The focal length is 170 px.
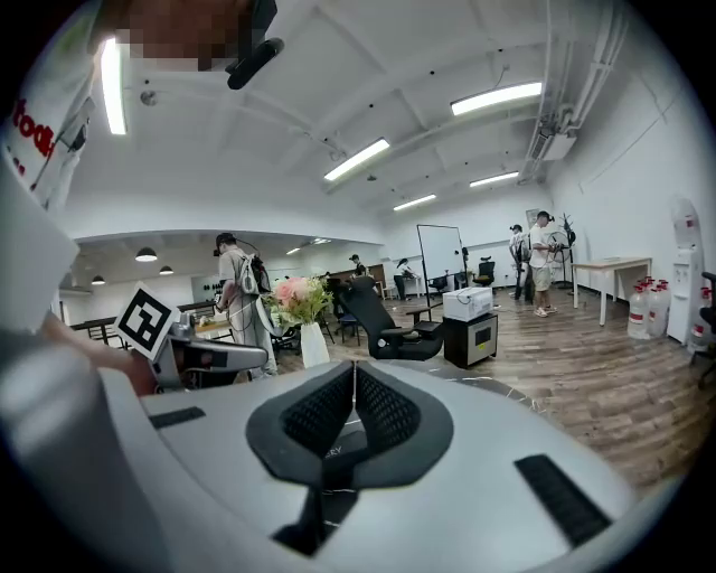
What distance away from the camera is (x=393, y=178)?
3.930m

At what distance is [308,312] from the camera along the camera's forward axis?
16.51 inches

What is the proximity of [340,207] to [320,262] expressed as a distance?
77.61 inches

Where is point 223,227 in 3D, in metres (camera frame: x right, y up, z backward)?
(-2.246, 0.871, -2.302)

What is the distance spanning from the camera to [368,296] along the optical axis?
167.5 centimetres

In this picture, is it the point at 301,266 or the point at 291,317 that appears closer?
the point at 291,317

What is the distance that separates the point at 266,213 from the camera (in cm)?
294.7

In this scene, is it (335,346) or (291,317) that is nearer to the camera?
(291,317)

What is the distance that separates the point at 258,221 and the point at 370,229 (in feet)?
11.899

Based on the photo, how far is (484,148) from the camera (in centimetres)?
258.7

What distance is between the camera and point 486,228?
407.5 cm

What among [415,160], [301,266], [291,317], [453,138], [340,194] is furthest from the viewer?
[301,266]

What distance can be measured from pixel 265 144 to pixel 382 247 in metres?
4.672

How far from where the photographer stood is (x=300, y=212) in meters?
3.556

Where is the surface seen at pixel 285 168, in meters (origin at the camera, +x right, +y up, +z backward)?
(-1.565, 2.422, -3.101)

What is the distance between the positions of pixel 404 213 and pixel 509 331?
4.754m

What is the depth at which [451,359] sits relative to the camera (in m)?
1.537

